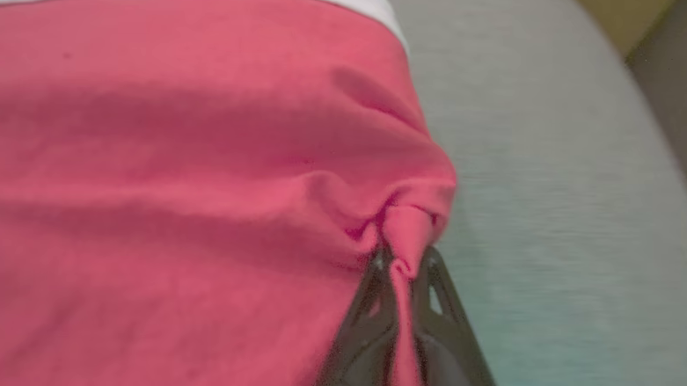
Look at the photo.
How far away does the grey cushion at (585, 225) sit from the point where this was shot? A rough figure will do.
About 161 mm.

Please compare the surface at (231, 61) and the surface at (511, 64) and say which is nearer to the camera.
The surface at (231, 61).

In this image, is the surface at (519, 287) over 80 mm away from the camera? (Y/N)
Y.

i need the depth for the surface at (15, 51)
A rough figure will do.
About 165 mm.

What distance separates the grey cushion at (585, 225) from the surface at (15, 51)? A rough figure will do.
About 217 mm.

Distance of the surface at (547, 129) from the lens? A rough figure will do.
About 187 mm.

How far away does the surface at (116, 18) sit from the point where this was shot? A rough figure will do.
About 179 mm.

depth from camera for the surface at (525, 142)
A rough figure will do.
About 180 mm.

